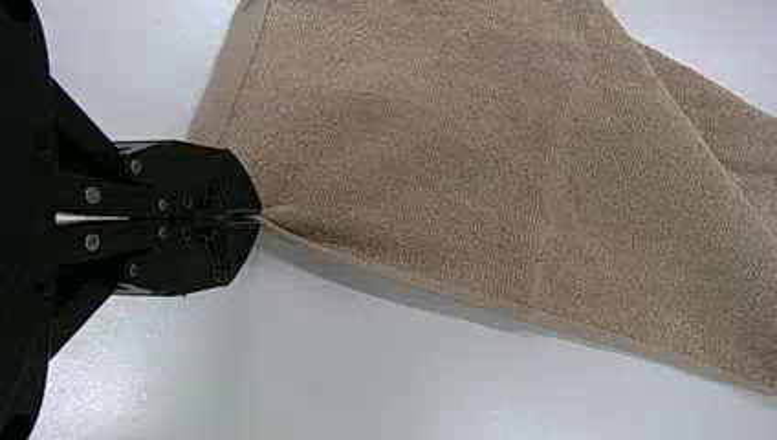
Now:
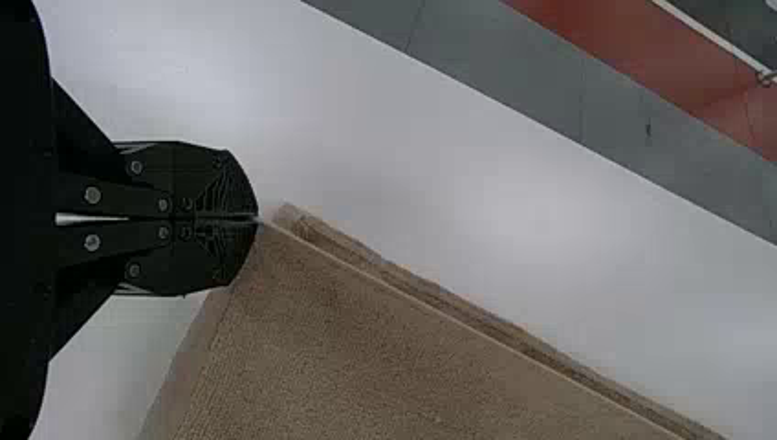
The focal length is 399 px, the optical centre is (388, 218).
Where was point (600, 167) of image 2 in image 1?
out of view
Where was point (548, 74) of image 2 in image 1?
out of view
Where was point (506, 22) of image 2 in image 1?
out of view
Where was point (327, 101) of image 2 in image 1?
out of view
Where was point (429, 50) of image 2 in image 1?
out of view
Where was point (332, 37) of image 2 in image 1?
out of view
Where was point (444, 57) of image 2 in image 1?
out of view
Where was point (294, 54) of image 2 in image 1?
out of view
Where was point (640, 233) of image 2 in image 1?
out of view
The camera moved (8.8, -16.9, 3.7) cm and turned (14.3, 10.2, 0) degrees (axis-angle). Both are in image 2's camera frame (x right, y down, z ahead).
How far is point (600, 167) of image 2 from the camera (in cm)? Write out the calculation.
Same point in image 1: out of view, so can't triangulate
Estimated depth ~ 41.2 cm
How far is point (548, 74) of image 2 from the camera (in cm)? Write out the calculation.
Same point in image 1: out of view, so can't triangulate
Estimated depth ~ 181.2 cm
